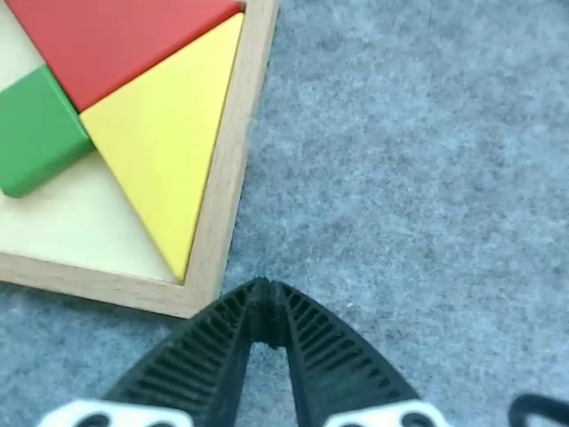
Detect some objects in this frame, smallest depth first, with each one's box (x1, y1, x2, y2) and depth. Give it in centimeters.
1. yellow triangle block: [80, 13, 243, 280], 13.5 cm
2. green block: [0, 65, 93, 197], 13.7 cm
3. wooden puzzle tray: [0, 0, 278, 318], 14.0 cm
4. red triangle block: [6, 0, 241, 112], 14.1 cm

